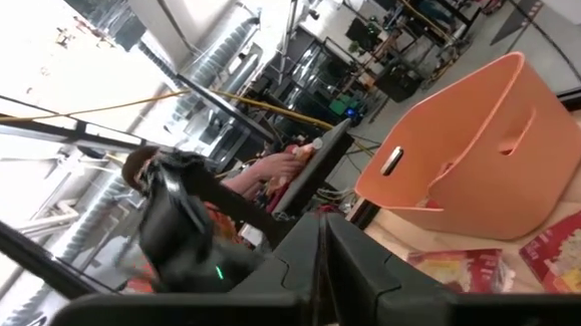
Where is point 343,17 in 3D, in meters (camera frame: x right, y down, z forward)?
(0.771, -2.101, 4.716)

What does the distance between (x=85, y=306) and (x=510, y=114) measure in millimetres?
363

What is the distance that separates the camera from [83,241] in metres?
3.945

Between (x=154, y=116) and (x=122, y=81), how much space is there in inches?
30.29

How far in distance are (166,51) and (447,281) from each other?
4.055 metres

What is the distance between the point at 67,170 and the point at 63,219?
65.5 cm

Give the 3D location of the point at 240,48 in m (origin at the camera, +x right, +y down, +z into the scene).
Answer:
(-0.695, -1.585, 4.538)

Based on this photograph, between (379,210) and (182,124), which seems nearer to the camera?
(379,210)

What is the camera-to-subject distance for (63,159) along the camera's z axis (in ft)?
11.436

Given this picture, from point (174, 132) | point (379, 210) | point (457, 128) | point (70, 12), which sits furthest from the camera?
point (174, 132)

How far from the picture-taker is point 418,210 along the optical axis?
1.311 ft

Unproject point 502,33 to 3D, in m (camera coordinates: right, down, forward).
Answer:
(2.000, -1.221, 3.044)

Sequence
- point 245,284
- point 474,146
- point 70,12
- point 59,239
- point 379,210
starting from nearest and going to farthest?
1. point 245,284
2. point 474,146
3. point 379,210
4. point 70,12
5. point 59,239

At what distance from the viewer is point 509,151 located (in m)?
0.319

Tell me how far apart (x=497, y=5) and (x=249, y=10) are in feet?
9.985

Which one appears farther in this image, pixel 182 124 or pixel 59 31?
pixel 182 124

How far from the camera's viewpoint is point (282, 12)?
4.693 metres

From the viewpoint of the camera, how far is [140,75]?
3.642 metres

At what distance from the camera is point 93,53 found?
2917 millimetres

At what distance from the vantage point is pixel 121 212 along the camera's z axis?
4.127 m

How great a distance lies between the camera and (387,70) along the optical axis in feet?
13.809

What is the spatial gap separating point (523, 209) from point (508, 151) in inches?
2.31

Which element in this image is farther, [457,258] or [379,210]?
[379,210]
